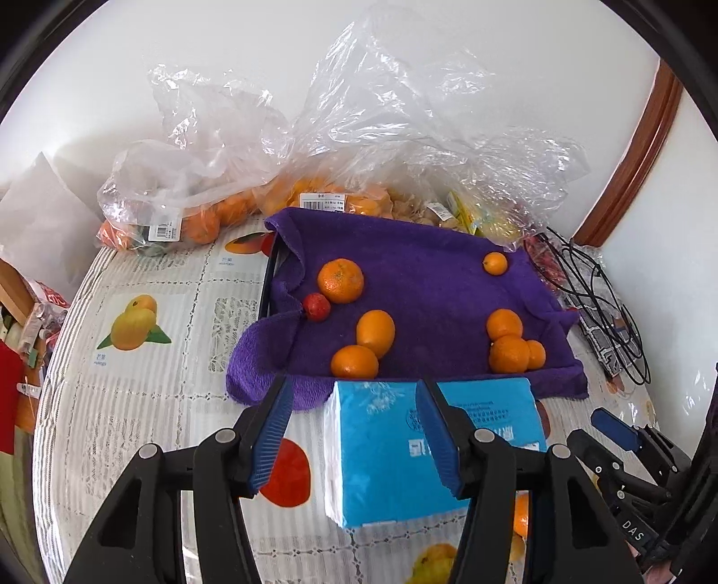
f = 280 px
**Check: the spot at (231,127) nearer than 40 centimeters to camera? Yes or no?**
yes

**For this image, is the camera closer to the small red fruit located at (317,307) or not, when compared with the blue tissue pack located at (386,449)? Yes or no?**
no

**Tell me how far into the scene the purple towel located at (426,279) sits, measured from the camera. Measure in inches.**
12.3 inches

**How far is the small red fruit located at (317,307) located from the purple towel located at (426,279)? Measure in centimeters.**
14.5 centimeters

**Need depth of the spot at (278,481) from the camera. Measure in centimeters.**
16.1 centimeters

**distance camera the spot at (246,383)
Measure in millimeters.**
180 millimeters

